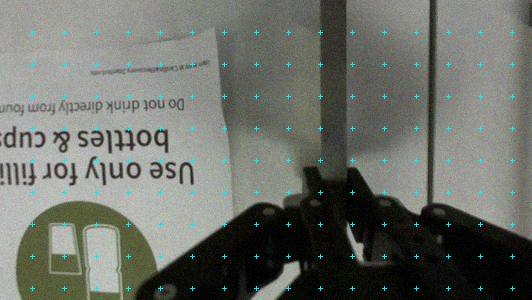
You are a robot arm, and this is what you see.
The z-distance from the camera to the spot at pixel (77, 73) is 8.0 inches.
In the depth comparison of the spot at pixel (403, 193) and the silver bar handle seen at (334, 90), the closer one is the silver bar handle seen at (334, 90).
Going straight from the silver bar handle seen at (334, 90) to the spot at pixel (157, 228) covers 5.3 inches.
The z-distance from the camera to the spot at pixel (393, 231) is 4.0 inches.
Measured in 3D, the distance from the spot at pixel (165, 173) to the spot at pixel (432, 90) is 6.4 inches.
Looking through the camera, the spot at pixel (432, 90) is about 7.0 inches away.
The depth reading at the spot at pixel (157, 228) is 7.9 inches.
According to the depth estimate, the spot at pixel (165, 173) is 7.8 inches from the camera.
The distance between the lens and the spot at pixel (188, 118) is 7.7 inches.
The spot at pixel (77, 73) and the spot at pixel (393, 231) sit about 7.9 inches from each other.
